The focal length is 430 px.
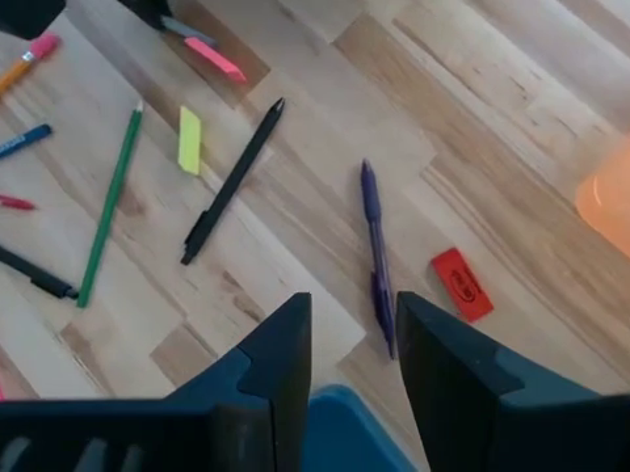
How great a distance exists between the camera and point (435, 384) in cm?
8.0

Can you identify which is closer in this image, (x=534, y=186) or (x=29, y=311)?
(x=534, y=186)

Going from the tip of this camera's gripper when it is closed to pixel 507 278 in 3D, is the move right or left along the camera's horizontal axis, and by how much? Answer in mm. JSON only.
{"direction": "right", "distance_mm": 122}

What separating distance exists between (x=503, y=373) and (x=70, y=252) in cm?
35.1

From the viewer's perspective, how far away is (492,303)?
0.29 meters

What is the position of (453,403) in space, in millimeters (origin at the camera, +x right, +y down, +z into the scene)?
(24, 29, 73)

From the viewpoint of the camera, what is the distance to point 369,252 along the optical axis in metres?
0.31

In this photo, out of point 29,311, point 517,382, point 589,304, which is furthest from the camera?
point 29,311

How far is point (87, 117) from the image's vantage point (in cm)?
34.6

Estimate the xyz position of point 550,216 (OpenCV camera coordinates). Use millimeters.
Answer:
(163, -13, 293)

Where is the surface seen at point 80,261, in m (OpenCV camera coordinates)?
(-0.184, 0.020, 0.334)

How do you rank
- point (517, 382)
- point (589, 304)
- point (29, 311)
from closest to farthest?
point (517, 382)
point (589, 304)
point (29, 311)

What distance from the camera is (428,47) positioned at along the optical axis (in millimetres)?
315

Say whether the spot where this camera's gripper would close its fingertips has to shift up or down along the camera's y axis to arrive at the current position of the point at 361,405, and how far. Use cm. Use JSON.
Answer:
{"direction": "down", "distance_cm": 9.9}

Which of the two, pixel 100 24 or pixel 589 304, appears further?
pixel 100 24

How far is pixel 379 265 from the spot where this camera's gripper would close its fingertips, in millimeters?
194

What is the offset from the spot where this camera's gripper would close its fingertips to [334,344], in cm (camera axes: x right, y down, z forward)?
(0.2, 5.8, 19.4)

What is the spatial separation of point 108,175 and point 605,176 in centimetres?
36.8

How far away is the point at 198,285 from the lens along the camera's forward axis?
0.32m

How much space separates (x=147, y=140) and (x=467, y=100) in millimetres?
246

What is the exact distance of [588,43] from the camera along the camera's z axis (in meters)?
0.30

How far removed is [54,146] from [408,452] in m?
0.36

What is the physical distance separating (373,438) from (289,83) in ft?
0.87

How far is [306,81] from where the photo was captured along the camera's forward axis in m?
0.33

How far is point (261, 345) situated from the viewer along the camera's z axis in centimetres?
7.4

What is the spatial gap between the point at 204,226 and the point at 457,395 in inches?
10.79
